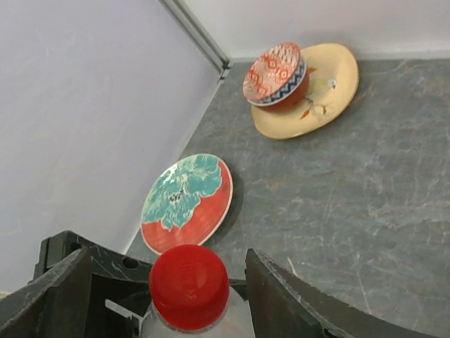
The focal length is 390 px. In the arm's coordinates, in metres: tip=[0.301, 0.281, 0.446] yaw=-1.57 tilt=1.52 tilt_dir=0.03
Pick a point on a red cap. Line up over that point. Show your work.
Red cap: at (188, 277)
Where the gripper would land: (185, 267)
Gap right in the picture ≈ 0.000 m
Gap up in the picture ≈ -0.004 m
Picture right, in the arm's axes = (cos(yaw), sin(yaw)) = (cos(-1.57), sin(-1.57)) = (0.001, -1.000)
Picture up, in the arm's axes = (-sin(yaw), cos(yaw)) = (1.000, 0.001)
Move = gap right * picture right + gap up * picture up = 0.000 * (0.001, -1.000) + (-0.004) * (1.000, 0.001) = (-0.004, 0.000) m
New position = tip + move = (0.301, 0.281) + (-0.004, 0.000) = (0.297, 0.281) m
Length of the move = sqrt((-0.004)^2 + 0.000^2) = 0.004 m
Already lined up (within 0.02 m)? 0.004 < 0.02, so yes
